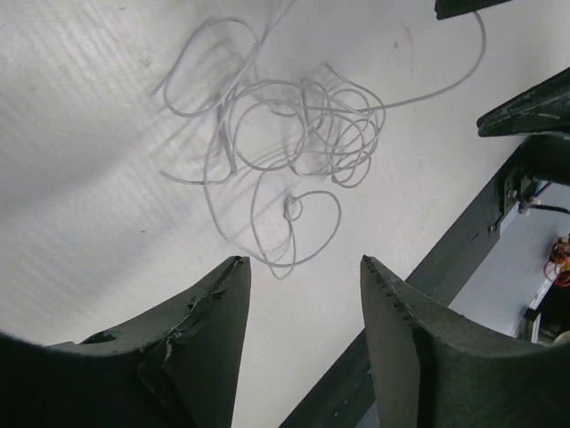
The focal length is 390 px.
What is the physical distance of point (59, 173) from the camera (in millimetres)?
174

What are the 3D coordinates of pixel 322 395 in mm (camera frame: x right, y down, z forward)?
(38, 179, 377)

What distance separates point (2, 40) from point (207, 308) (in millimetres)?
133

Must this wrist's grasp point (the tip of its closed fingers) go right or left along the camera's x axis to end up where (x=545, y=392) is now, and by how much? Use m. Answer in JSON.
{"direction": "right", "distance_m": 0.018}

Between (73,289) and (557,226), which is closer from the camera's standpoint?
(73,289)

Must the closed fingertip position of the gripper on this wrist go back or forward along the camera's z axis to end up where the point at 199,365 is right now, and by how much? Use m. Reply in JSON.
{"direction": "back", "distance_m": 0.066}

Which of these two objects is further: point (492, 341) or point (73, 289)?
point (73, 289)

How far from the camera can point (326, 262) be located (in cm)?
31.2

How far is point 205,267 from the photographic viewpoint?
0.238 m

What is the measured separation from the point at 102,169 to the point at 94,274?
5.3cm

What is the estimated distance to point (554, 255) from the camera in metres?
0.795

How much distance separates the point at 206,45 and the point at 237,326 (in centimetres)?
14.1

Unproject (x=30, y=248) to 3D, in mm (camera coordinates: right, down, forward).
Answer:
(-112, 15, 176)

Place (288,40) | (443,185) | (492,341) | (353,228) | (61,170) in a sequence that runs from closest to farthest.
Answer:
(492,341) < (61,170) < (288,40) < (353,228) < (443,185)

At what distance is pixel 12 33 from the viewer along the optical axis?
0.489 feet

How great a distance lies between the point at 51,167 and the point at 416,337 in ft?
0.542

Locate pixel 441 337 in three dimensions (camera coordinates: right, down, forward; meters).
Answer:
(0.029, 0.023, 0.070)

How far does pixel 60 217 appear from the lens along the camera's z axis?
0.179 m

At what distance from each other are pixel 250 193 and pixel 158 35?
10.0 cm

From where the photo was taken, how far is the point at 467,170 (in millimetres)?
418

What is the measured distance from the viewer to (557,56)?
477mm

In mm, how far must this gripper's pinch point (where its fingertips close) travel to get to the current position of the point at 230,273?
38

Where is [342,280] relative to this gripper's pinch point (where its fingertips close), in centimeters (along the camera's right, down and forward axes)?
(4.2, 3.8, 18.5)

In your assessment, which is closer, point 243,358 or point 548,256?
point 243,358

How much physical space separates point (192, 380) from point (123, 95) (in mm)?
143

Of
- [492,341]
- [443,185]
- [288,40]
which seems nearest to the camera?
[492,341]

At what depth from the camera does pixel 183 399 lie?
73mm
